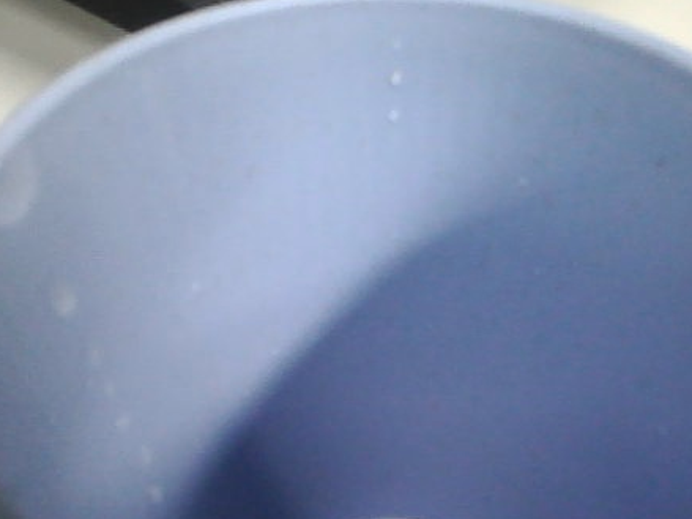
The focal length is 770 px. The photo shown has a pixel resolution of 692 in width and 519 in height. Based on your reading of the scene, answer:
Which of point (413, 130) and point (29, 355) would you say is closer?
point (29, 355)

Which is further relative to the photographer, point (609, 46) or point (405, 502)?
point (405, 502)

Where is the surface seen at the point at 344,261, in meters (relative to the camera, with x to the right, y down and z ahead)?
(0.000, 0.000, 0.129)

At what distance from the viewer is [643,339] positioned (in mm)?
113

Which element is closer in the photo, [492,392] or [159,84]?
[159,84]

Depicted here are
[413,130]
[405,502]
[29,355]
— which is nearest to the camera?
[29,355]

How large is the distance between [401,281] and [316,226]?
2.0 centimetres

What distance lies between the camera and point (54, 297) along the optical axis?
9.3cm

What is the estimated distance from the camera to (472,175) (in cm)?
11.9

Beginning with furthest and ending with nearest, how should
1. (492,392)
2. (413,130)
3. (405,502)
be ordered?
(405,502), (492,392), (413,130)

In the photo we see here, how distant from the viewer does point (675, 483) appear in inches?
4.27

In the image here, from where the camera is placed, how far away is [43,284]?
0.091 m

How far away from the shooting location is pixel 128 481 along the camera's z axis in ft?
0.358

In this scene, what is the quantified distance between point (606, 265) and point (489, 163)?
0.078ft

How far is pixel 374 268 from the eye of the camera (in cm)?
13.1

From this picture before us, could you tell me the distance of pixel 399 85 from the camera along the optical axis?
0.363ft

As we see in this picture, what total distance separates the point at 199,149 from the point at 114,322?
1.00 inches

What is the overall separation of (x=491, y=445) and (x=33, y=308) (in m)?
0.090

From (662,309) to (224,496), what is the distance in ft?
0.262

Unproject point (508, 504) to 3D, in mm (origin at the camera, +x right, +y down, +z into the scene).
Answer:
(32, 48, 152)

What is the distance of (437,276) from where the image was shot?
0.432 feet

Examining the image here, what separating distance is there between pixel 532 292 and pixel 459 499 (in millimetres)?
56

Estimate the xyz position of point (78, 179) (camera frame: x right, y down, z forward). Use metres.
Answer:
(-0.031, -0.009, 0.093)
